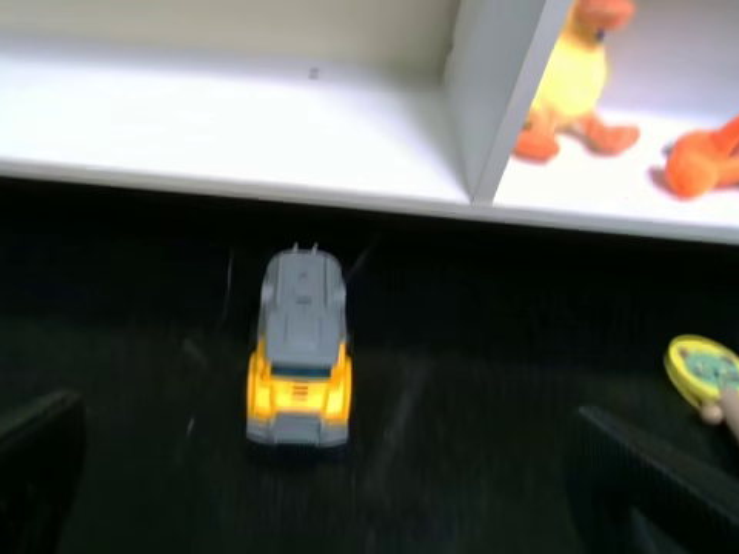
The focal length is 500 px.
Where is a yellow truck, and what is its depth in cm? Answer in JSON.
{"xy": [299, 382], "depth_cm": 26.7}
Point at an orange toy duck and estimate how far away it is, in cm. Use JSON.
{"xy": [576, 74], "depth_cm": 35.3}
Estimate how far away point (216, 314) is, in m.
0.360
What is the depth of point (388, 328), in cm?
36.1
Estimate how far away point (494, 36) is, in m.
0.304
